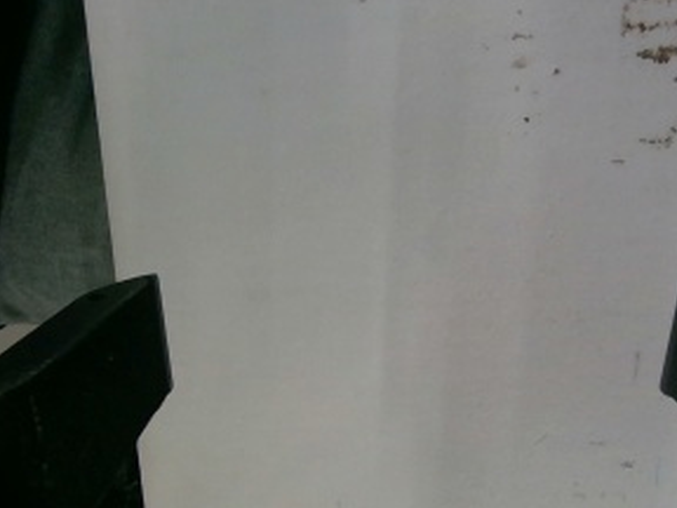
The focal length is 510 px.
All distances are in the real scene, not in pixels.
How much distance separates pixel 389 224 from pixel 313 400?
90 millimetres

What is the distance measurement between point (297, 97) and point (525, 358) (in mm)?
150

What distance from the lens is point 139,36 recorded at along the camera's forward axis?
0.223 meters

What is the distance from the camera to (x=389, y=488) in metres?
0.241

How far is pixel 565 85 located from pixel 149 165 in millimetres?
180

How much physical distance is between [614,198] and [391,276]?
9.8 cm

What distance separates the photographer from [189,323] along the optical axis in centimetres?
24.2

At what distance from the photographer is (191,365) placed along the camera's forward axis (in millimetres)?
245

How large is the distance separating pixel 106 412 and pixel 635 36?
0.219m

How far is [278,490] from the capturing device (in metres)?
0.250

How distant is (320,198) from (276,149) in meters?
0.028

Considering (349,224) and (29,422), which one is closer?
(29,422)

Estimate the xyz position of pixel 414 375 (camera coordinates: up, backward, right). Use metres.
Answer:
(-0.055, -0.230, 0.035)

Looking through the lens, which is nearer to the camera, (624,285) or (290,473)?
(624,285)

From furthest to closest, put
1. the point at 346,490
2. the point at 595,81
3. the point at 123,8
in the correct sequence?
the point at 346,490 > the point at 123,8 > the point at 595,81

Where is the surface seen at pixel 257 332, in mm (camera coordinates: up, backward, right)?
(-36, -238, -37)

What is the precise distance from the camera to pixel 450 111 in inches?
8.23

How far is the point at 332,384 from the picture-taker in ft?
0.776

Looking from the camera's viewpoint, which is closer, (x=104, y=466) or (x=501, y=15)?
(x=104, y=466)

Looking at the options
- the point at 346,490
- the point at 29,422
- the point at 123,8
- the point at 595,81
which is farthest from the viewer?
the point at 346,490

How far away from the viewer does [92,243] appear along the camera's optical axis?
326mm

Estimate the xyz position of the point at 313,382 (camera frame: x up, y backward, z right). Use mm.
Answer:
(-60, -238, -11)

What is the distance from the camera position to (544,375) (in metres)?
0.221
